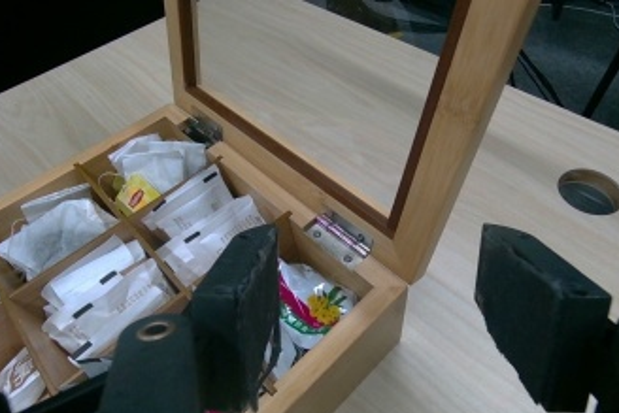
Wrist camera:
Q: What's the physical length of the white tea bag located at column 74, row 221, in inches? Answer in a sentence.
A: The maximum extent of the white tea bag located at column 74, row 221 is roughly 2 inches.
